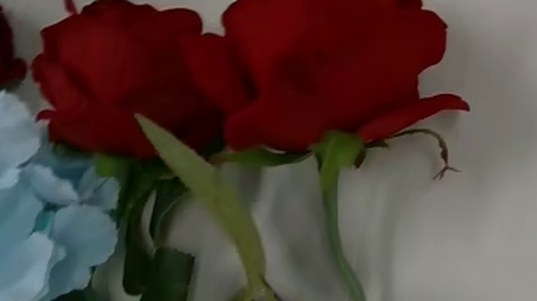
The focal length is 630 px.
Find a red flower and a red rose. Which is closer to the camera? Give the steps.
Red flower: pixel (297, 51), depth ≈ 17.6 cm
Red rose: pixel (96, 77), depth ≈ 23.5 cm
Depths: 17.6 < 23.5
Closer: red flower
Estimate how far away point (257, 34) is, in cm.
18.3
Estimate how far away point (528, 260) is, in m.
0.217
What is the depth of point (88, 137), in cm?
24.7
